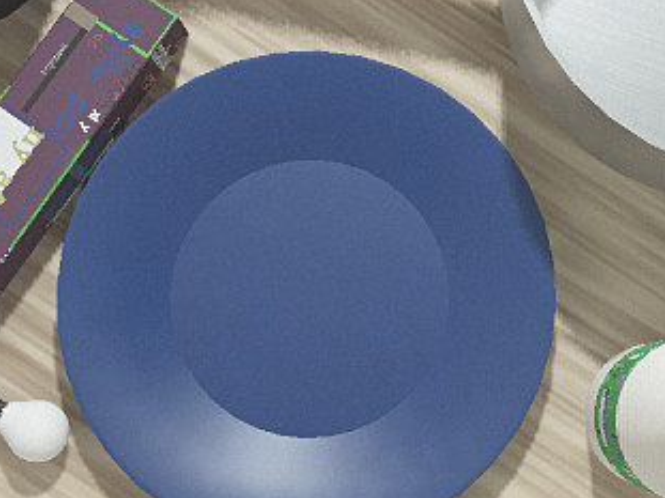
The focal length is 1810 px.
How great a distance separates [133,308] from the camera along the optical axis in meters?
0.755

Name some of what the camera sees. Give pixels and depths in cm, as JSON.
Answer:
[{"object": "bulb", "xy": [26, 426], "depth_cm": 73.9}]

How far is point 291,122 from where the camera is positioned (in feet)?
2.486

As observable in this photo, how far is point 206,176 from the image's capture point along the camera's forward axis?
0.760 meters

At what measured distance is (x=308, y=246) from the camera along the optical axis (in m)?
0.760

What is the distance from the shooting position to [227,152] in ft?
2.491

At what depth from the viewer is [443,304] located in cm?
75.6

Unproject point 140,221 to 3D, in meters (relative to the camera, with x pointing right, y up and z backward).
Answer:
(-0.079, 0.012, -0.756)

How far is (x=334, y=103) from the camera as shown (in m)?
0.754

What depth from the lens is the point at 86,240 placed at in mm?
749

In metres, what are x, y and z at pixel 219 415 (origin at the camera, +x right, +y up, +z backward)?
(-0.046, -0.068, -0.755)
